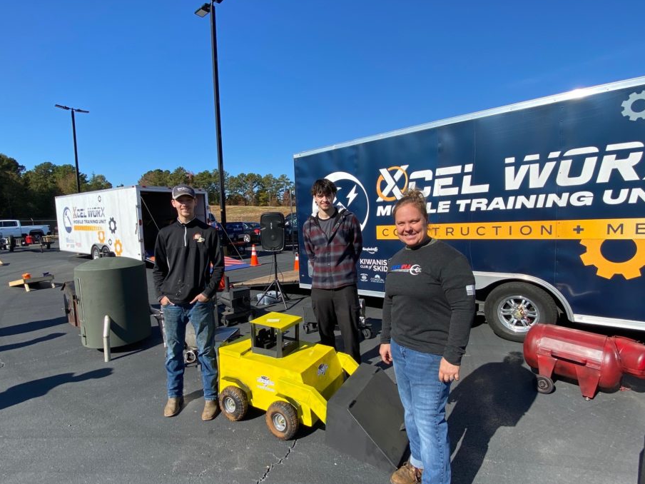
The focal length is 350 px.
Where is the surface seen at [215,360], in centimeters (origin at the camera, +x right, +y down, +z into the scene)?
(-99, 110, 318)

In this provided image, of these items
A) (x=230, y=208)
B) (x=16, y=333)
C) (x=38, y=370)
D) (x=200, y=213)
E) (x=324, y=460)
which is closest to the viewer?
(x=324, y=460)

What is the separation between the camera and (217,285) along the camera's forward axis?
3.08 metres

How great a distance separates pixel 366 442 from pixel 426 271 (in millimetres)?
1316

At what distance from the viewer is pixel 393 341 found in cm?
213

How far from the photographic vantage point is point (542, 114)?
4.50m

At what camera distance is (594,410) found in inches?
128

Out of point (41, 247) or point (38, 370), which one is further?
point (41, 247)

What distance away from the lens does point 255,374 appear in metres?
2.91

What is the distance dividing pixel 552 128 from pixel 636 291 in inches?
82.2

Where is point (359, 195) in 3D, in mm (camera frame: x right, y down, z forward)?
(632, -793, 6188)

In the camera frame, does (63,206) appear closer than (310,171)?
No

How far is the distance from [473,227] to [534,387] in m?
2.22

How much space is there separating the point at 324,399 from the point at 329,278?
116 cm

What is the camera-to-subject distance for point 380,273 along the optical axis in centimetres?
606

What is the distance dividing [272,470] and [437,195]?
4.21 m

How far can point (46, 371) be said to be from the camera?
411 cm

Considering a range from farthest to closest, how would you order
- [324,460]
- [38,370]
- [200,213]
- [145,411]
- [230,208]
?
[230,208] > [200,213] > [38,370] > [145,411] > [324,460]

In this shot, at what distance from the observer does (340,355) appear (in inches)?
127

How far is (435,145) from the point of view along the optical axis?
17.3 feet

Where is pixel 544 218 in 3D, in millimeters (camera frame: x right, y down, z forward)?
(2771, -283, 4542)

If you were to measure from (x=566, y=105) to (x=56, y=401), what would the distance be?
6542 millimetres

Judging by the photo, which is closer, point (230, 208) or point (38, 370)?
point (38, 370)
